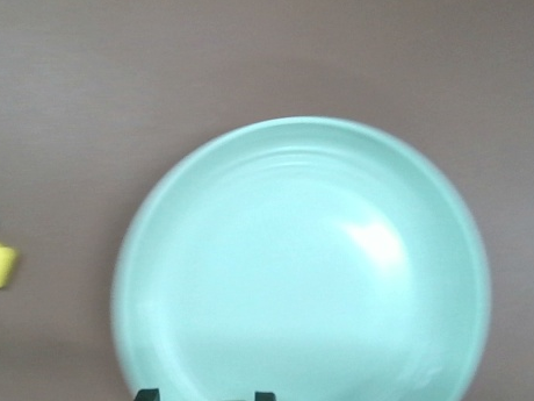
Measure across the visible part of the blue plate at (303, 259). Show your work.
Physical size: about 19.9 cm
Edge pixels: (135, 217), (483, 343)
Apparent size = sqrt((483 - 135)^2 + (343 - 217)^2) = 370 px
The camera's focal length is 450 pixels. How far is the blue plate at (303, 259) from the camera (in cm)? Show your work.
Depth = focal length * physical size / apparent size = 450 * 19.9 / 370 = 24.2 cm
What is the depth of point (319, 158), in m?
0.250
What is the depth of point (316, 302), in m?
0.260
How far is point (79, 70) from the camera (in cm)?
24.9
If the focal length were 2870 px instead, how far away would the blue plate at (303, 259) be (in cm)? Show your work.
Depth = focal length * physical size / apparent size = 2870 * 19.9 / 370 = 154.4 cm
